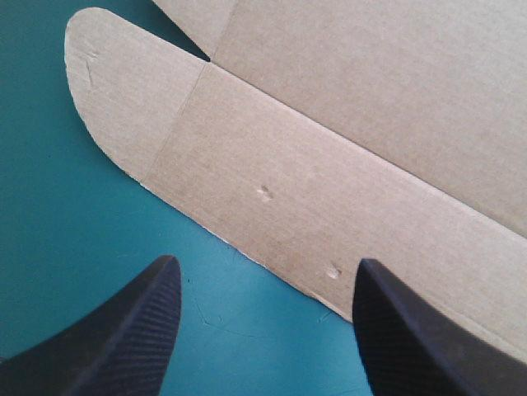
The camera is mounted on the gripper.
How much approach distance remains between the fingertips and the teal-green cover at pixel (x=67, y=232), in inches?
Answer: Estimated 6.1 in.
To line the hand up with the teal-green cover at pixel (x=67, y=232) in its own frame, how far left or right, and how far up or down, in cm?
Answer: Go 14.1 cm to the left and 6.5 cm down.
